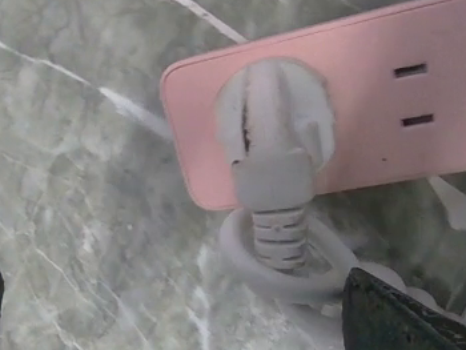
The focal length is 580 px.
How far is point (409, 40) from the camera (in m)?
0.145
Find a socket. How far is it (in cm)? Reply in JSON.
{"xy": [442, 67], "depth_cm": 14.6}
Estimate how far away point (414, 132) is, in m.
0.153
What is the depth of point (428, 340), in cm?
9.5
